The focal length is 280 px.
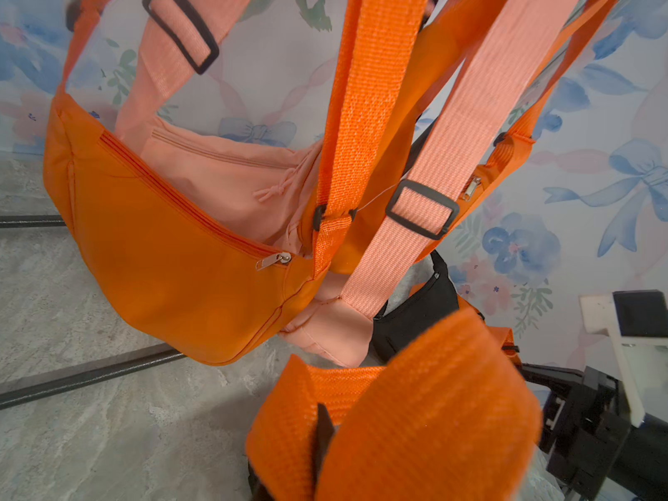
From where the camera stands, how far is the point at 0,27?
0.256 meters

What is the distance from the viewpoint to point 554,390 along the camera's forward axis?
26.5 cm

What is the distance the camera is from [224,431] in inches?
12.47

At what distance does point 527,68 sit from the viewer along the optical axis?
175mm

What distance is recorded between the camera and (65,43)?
0.288 meters

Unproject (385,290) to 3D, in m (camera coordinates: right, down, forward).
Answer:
(0.041, 0.032, 0.240)

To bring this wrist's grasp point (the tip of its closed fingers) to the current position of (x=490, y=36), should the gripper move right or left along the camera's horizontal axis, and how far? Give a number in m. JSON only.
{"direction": "right", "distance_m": 0.095}

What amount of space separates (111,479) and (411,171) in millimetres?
378

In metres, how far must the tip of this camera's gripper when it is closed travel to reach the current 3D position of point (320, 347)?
0.188

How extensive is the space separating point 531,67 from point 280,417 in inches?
8.44

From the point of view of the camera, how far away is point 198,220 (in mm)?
271

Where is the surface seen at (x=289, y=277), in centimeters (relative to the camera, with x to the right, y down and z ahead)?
(-3.5, 1.9, 21.0)

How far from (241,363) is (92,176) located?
26.1 centimetres

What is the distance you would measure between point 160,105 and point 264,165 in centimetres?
14.1

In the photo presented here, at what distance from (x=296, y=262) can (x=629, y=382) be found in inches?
10.42

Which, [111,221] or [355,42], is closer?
[355,42]

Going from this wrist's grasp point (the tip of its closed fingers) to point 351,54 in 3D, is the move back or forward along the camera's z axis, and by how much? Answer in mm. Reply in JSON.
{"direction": "forward", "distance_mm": 26}

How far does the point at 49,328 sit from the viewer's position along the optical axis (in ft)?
0.888

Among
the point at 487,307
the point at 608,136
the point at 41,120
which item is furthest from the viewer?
the point at 487,307

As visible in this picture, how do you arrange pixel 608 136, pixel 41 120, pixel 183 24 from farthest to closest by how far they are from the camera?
pixel 608 136, pixel 41 120, pixel 183 24

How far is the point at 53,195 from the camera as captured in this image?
0.225 meters

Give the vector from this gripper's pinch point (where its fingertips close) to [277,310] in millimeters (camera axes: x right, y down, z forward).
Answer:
(-38, -6, 130)

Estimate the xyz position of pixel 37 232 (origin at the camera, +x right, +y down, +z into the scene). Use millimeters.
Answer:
(-358, -21, 304)

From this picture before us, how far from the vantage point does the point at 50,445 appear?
23.5 cm

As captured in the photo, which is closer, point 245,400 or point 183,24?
point 183,24

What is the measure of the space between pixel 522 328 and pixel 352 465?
0.760 metres

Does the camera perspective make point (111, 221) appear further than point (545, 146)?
No
